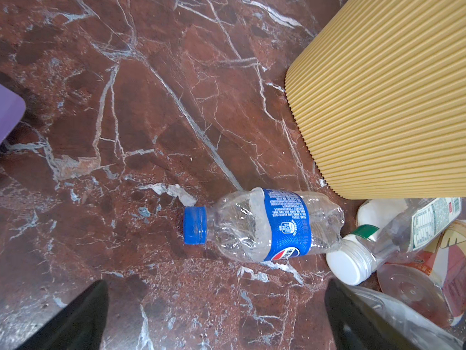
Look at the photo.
[request] For a robot that picked up the white-labelled bottle near (x=411, y=220), which way would it carry it to reach the blue label, left or right in the frame?
[reply] left
[request] For the gripper to distance itself from the crushed blue-labelled bottle near (x=261, y=224), does it need to move left or right?
[reply] left
[request] If the camera-carrying gripper advances 0.04 m, do the fingertips travel past the point even with the crushed blue-labelled bottle near (x=261, y=224)?
[reply] no
